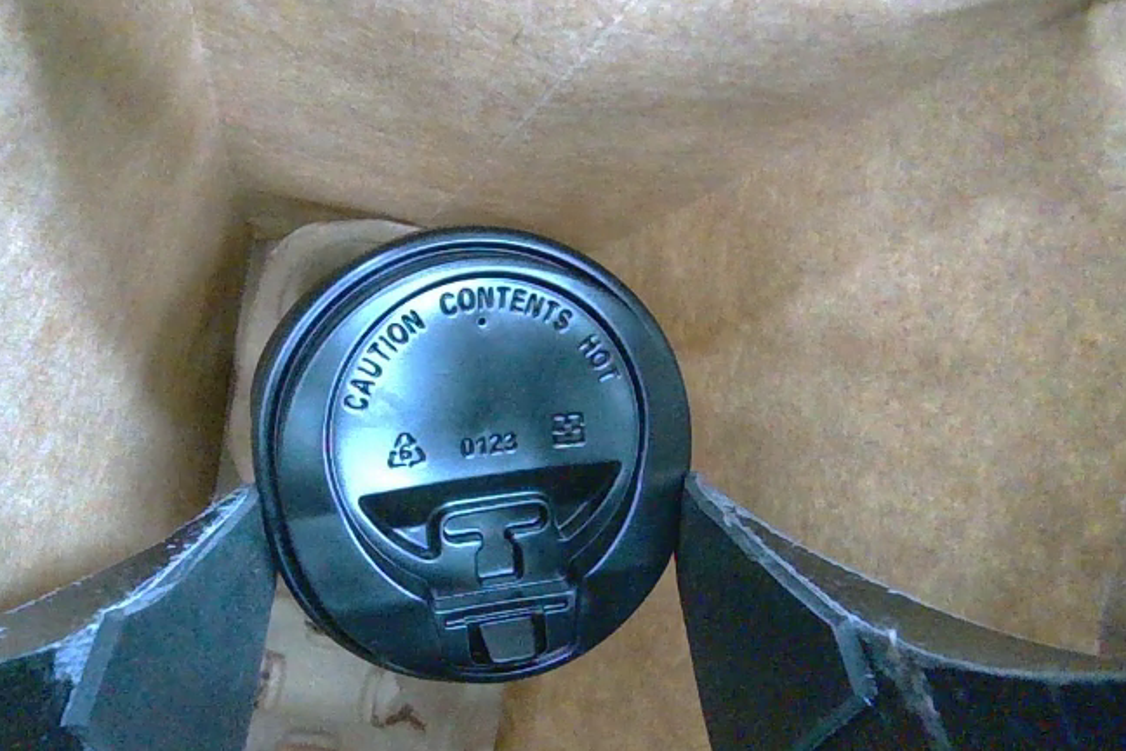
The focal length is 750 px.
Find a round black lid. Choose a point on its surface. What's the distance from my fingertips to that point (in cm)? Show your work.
Where the fingertips would meet: pixel (478, 497), depth ≈ 15.0 cm
Round black lid: pixel (471, 409), depth ≈ 11.5 cm
Ahead = object depth - fingertip depth = 11.5 - 15.0 = -3.5 cm
Right of the fingertips ≈ -0.1 cm
Down from the fingertips ≈ -1.7 cm
Straight-line distance = √(ahead² + right² + down²) = √((-3.5)² + (-0.1)² + (-1.7)²) = 3.9 cm
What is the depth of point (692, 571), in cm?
9.7
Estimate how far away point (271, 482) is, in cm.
11.2
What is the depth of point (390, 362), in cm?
11.1
